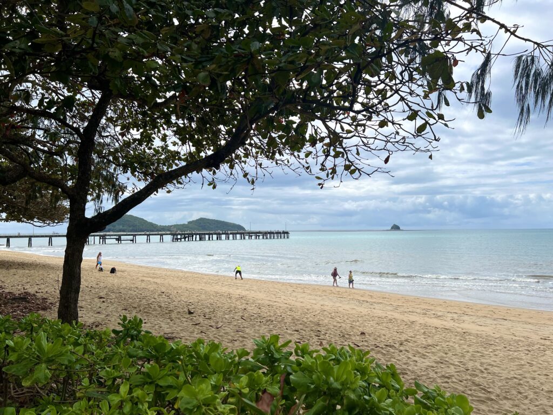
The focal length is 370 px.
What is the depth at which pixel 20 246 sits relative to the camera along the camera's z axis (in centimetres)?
7300

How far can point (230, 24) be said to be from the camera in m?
3.20

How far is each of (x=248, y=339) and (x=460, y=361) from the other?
11.9 ft

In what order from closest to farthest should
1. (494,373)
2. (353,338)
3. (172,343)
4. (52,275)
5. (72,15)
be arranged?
(172,343)
(72,15)
(494,373)
(353,338)
(52,275)

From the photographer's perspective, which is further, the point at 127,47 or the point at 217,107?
the point at 217,107

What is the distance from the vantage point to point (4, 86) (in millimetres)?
3381

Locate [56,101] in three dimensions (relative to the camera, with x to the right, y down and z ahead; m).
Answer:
(-2.55, -1.23, 4.27)

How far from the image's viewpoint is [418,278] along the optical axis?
27016 millimetres

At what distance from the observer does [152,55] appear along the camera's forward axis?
3.06 m

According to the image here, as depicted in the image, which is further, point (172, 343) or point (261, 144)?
point (261, 144)

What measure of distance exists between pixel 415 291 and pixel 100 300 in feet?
55.6

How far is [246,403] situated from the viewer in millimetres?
1132

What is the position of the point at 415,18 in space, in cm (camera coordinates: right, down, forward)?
(107, -145, 283)

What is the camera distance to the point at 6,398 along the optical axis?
66.3 inches

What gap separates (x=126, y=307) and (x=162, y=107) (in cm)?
588

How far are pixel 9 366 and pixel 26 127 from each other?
447cm

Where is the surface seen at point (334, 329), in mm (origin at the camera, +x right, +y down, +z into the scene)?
(1167, 2482, 7465)

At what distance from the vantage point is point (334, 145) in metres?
4.86

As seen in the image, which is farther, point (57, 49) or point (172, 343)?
point (57, 49)

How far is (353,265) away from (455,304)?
73.7 feet

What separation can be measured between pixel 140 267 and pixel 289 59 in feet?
91.8

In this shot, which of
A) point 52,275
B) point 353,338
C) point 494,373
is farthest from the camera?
point 52,275

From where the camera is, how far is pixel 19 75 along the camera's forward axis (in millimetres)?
3043
